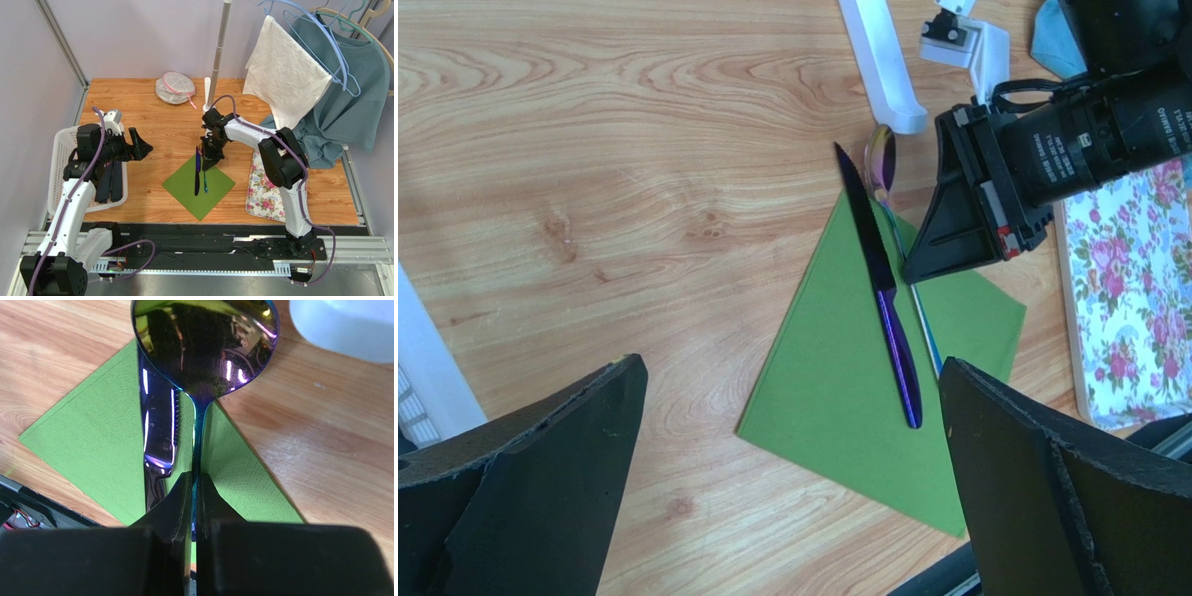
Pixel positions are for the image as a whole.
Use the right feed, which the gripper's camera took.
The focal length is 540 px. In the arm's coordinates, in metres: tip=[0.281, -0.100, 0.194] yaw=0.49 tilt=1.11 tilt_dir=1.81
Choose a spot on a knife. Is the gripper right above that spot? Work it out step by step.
Knife: pixel (885, 310)
Spot straight below the gripper: (651, 385)
Gap right in the image ≈ 0.166 m
Gap up in the image ≈ 0.058 m
Image right, in the arm's axes = (cos(yaw), sin(yaw)) = (cos(0.49), sin(0.49)) = (0.882, 0.471)
Image up, in the arm's axes = (-sin(yaw), cos(yaw)) = (-0.471, 0.882)
Move = gap right × image right + gap up × image up = 0.166 × (0.882, 0.471) + 0.058 × (-0.471, 0.882) = (0.119, 0.129) m
New position = tip + move = (0.281, -0.100) + (0.119, 0.129) = (0.400, 0.029) m
Distance to move = √(0.119² + 0.129²) = 0.176 m
Lined up (within 0.02 m)? 0.176 ≥ 0.02, so no
